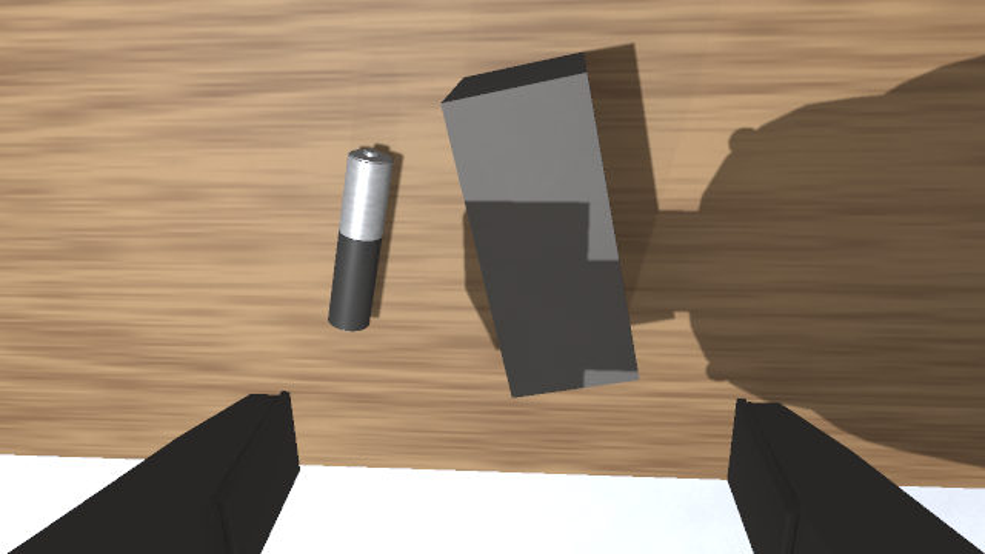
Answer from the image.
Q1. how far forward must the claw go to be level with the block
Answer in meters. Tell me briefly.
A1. Estimated 0.047 meters.

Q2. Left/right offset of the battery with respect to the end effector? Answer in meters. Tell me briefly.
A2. Something like 0.038 meters left.

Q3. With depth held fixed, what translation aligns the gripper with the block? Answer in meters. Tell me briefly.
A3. 0.005 meters right and 0.017 meters up, roughly.

